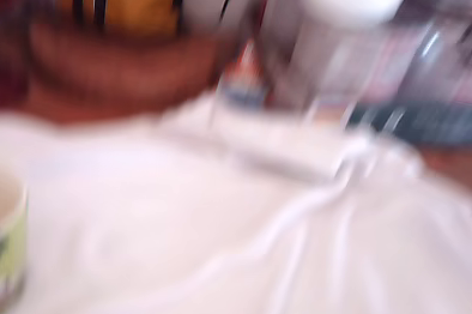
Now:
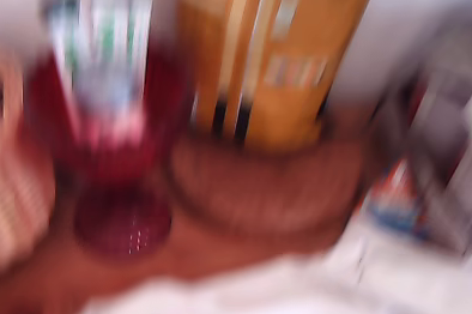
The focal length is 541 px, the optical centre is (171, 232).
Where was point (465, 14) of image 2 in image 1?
out of view
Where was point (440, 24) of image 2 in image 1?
out of view
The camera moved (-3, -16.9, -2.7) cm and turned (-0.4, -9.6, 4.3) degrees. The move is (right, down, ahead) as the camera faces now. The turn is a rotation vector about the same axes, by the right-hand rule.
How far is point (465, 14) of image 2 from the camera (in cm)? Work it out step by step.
Match in image 1: out of view, so can't triangulate
Depth: about 62.4 cm
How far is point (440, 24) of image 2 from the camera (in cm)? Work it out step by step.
Match in image 1: out of view, so can't triangulate
Depth: about 63.1 cm
